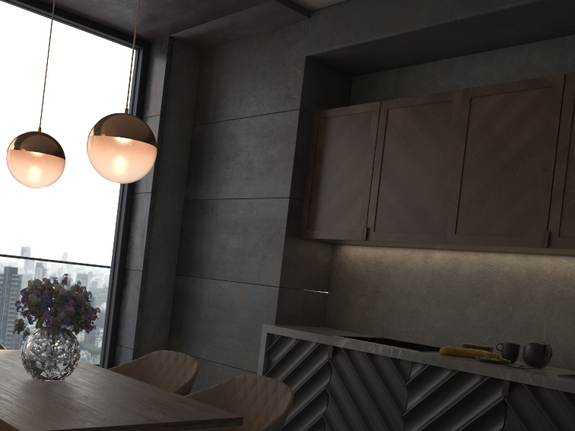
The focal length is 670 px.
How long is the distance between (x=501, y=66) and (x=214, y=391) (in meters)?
2.60

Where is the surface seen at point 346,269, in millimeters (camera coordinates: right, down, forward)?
(411, 379, 4701)

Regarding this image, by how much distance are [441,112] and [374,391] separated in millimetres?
1629

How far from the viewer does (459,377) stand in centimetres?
333

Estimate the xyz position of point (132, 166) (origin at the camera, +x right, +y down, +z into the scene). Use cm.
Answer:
(-52, -16, 225)

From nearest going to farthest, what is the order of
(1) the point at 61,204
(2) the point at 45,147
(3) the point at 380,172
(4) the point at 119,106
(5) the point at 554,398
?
(2) the point at 45,147
(5) the point at 554,398
(3) the point at 380,172
(1) the point at 61,204
(4) the point at 119,106

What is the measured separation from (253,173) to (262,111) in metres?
0.44

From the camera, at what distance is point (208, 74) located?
5.37m

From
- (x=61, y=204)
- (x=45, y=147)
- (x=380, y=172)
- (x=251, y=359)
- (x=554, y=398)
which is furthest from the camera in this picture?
(x=61, y=204)

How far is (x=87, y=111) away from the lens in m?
5.07

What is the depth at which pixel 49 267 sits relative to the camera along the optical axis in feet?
15.9

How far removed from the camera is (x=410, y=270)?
4325 millimetres

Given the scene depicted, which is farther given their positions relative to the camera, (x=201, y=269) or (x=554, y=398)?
(x=201, y=269)

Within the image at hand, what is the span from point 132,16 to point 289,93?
1.29 metres

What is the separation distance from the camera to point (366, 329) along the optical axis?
14.8 feet

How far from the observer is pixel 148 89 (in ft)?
17.5

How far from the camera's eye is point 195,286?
5.10 metres

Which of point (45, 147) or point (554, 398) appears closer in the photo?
point (45, 147)

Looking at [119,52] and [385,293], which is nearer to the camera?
[385,293]

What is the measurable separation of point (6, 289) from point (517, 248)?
336 cm

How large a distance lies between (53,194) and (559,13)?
345cm

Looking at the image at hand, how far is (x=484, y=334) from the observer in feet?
12.8

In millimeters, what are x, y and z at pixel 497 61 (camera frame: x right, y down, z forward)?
(1234, -904, 4140)
